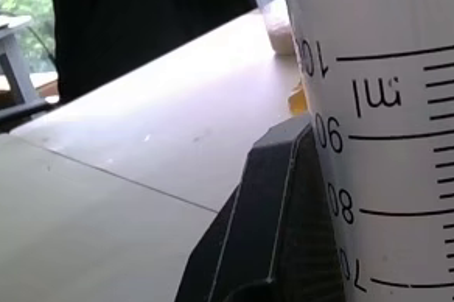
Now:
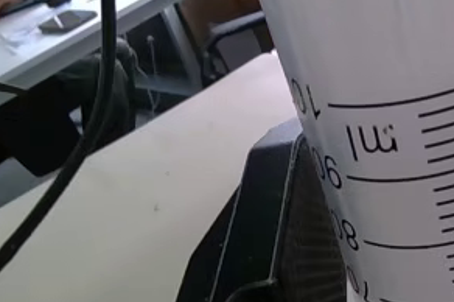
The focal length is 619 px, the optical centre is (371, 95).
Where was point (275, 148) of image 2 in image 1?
on the gripper
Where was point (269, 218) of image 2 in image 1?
on the gripper
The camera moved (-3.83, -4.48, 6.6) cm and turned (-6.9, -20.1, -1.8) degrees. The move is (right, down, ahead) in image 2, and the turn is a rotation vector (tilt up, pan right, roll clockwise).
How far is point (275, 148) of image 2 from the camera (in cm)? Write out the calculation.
Match in image 1: it moves with the camera, so can't triangulate
Depth by eye ~ 8.1 cm
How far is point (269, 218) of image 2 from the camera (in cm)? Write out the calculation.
Match in image 1: it moves with the camera, so can't triangulate
Depth by eye ~ 6.7 cm
